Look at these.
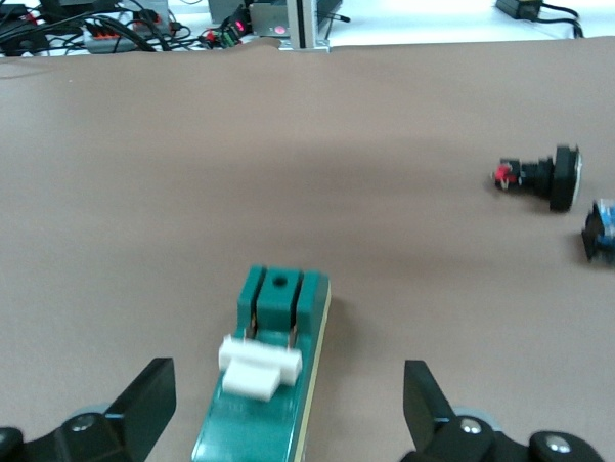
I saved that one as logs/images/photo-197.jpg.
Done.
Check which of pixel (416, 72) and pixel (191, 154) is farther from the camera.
pixel (416, 72)
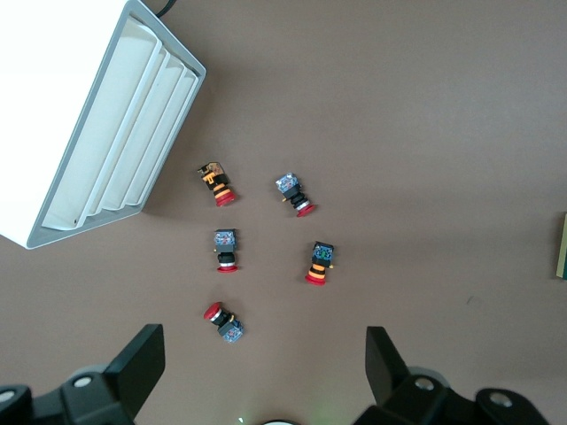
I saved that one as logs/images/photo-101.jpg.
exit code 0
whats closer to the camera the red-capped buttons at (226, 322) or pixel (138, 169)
pixel (138, 169)
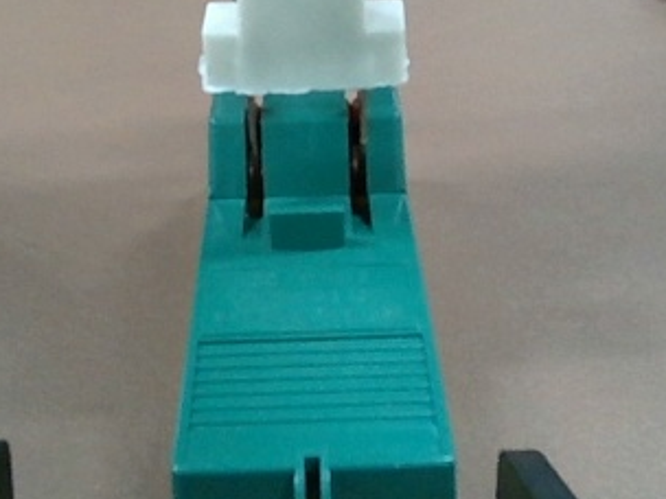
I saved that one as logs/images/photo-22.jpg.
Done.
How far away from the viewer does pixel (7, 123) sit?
27.2 cm
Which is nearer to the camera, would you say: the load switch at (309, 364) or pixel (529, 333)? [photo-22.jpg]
the load switch at (309, 364)
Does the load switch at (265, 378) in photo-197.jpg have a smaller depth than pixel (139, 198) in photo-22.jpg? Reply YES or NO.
YES
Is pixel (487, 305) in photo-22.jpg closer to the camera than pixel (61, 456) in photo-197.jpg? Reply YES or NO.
NO
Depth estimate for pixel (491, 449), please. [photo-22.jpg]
16.8 cm
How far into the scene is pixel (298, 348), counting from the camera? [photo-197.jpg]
20.6 cm
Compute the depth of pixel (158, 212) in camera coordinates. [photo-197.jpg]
35.4 cm
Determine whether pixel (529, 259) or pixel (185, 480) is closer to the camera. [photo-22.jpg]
pixel (185, 480)
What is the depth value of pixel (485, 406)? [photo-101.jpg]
9.4 cm
